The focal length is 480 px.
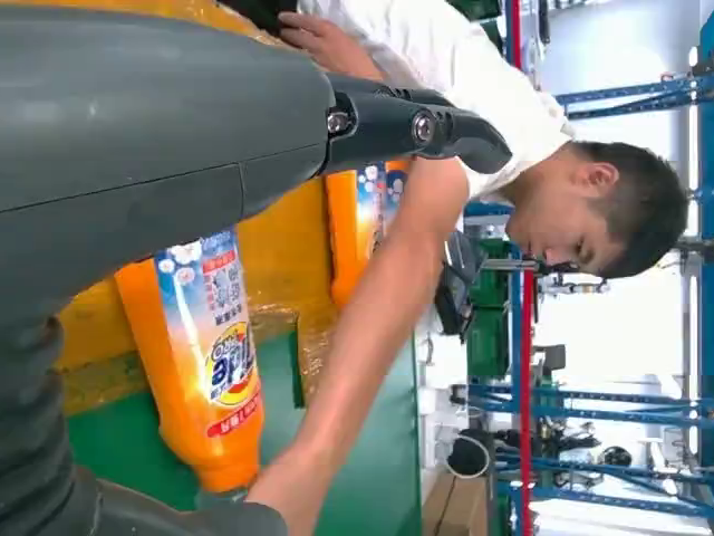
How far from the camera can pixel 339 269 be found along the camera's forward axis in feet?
1.990

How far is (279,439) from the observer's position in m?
0.541

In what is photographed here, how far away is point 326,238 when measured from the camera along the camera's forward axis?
62.7 cm

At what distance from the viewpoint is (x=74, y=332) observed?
33.0 centimetres

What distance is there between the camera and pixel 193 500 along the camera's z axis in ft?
1.358
